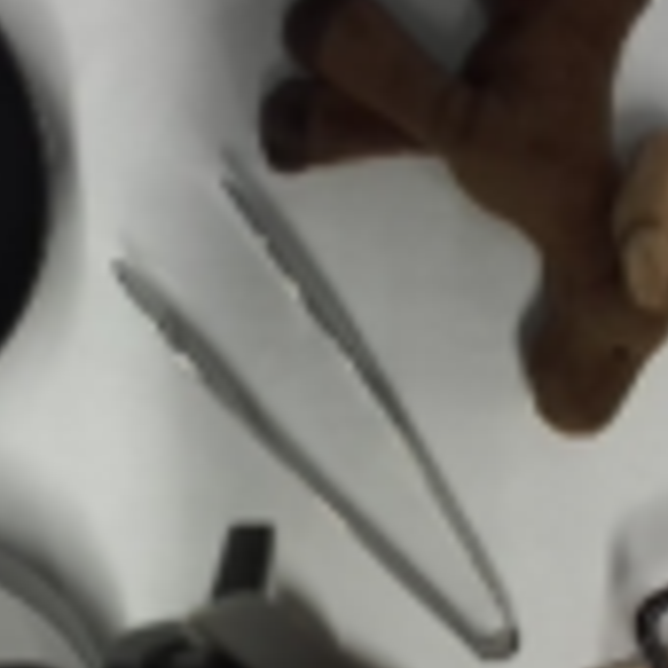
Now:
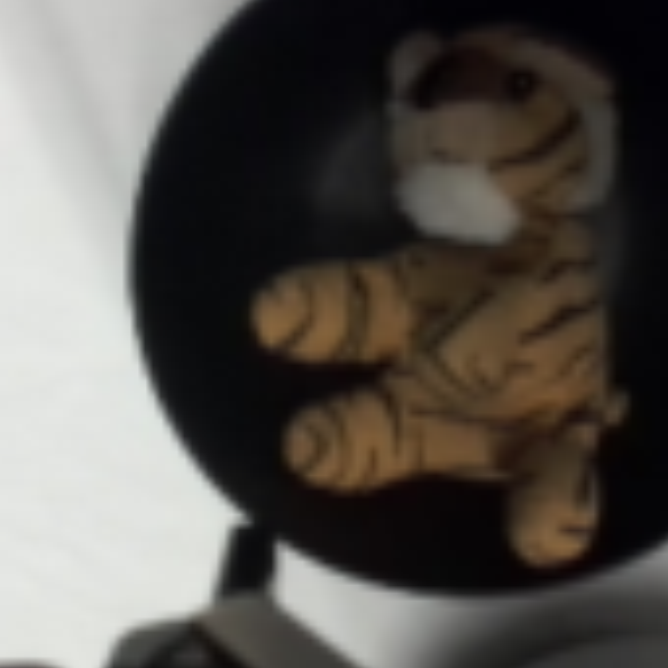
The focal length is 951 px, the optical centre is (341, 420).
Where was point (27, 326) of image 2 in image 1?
out of view
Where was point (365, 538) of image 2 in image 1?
out of view
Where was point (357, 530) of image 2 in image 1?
out of view
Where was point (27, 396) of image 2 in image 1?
out of view
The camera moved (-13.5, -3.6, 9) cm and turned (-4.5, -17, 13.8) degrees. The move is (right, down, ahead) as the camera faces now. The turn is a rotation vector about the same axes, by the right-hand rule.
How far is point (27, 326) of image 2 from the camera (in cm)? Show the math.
In image 1: out of view, so can't triangulate
Depth by eye ~ 32.7 cm
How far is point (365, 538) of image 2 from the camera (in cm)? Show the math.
In image 1: out of view, so can't triangulate
Depth by eye ~ 27.8 cm
